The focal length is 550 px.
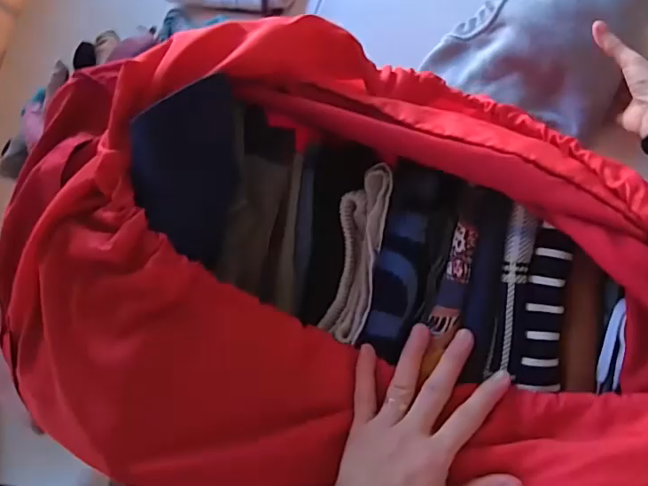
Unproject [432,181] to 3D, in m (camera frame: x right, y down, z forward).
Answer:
(0.075, -0.043, 0.370)

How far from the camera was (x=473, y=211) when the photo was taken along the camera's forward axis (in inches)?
13.81

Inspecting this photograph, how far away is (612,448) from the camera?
268 millimetres

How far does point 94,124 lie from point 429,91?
0.823 feet

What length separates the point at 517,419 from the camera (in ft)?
1.019

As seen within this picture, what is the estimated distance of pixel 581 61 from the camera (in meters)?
0.465

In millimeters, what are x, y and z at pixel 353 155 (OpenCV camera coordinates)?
(23, -66, 416)

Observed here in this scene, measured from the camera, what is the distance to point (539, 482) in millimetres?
290

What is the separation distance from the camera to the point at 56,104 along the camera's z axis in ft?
1.223

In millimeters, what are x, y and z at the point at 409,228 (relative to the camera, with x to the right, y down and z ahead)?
(58, -10, 366)

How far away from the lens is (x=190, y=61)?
347 mm

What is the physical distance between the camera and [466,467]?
12.30 inches

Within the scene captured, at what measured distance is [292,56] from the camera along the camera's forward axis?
361 mm
